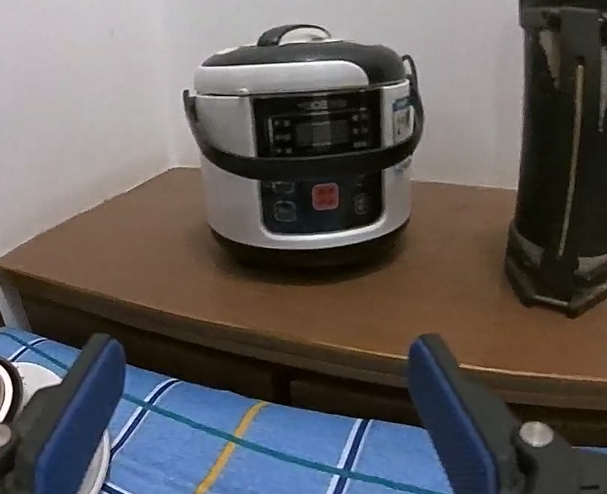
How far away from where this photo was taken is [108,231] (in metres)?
0.55

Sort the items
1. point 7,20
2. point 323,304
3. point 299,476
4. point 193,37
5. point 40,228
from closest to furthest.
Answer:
point 299,476, point 323,304, point 7,20, point 40,228, point 193,37

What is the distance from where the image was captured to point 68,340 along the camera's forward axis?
0.47 m

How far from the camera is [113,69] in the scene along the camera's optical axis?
617 millimetres

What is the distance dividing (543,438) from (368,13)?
634 mm

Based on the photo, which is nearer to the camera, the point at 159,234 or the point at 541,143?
the point at 541,143

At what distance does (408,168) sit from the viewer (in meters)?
0.42

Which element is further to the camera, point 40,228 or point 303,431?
point 40,228

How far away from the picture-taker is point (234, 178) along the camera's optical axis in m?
0.39

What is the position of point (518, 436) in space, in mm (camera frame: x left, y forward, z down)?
(-41, 76, 36)

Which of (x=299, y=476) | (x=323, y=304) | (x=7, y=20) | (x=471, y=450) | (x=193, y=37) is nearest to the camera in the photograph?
(x=471, y=450)

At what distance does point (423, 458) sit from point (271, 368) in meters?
0.15

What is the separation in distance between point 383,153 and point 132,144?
1.561ft

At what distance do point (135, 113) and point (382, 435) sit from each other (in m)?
0.61

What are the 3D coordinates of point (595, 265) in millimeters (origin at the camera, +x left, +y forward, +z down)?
(-243, 328, 19)

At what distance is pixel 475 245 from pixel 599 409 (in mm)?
233

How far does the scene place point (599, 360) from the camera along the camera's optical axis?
289 millimetres

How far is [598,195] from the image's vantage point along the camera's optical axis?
0.30 metres

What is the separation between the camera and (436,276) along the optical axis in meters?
0.42

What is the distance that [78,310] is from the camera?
1.443 feet

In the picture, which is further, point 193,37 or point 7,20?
point 193,37

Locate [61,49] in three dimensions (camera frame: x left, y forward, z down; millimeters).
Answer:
(321, 516, -263)

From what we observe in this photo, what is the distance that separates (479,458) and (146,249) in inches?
18.61
